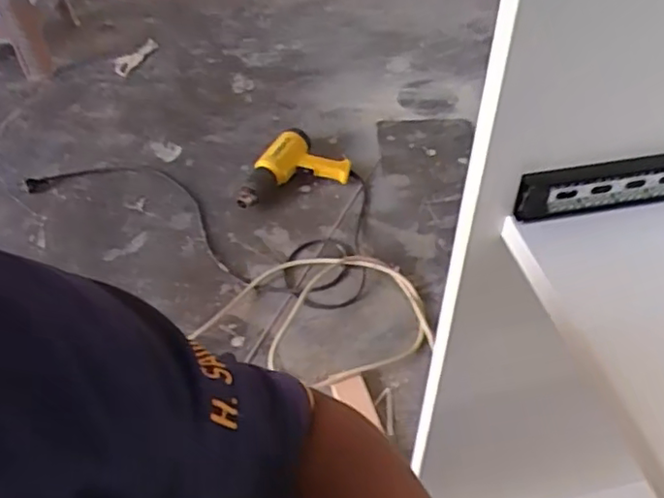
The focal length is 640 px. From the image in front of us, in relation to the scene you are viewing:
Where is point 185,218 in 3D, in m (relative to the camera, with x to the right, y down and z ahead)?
(-0.310, -0.065, 1.362)

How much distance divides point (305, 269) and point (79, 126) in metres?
0.786

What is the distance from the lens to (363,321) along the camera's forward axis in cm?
116.5

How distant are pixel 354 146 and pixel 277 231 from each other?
0.332 meters

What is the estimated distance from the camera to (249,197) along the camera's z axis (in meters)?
1.344

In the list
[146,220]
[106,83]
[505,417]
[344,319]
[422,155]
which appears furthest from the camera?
[106,83]

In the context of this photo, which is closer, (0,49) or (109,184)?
(109,184)

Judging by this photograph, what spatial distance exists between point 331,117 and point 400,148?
209 millimetres

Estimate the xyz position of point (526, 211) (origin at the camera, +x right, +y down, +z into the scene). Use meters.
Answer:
(0.129, -0.025, 0.426)

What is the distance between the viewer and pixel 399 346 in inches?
43.59

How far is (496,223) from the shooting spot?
439mm

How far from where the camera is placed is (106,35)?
1.939 meters

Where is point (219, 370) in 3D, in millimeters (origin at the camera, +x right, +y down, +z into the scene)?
(-51, 56, 294)

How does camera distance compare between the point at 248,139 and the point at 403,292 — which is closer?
the point at 403,292

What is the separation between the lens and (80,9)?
2168 mm

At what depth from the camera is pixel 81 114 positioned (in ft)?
5.269

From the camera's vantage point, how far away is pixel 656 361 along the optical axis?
0.444m

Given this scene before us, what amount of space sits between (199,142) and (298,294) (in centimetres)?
57.3

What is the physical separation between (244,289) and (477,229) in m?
0.820

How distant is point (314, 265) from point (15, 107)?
1.000 meters

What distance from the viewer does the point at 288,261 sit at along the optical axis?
1247mm

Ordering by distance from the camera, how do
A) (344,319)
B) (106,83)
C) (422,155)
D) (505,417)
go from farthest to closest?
1. (106,83)
2. (422,155)
3. (344,319)
4. (505,417)

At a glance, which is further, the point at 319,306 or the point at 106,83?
the point at 106,83
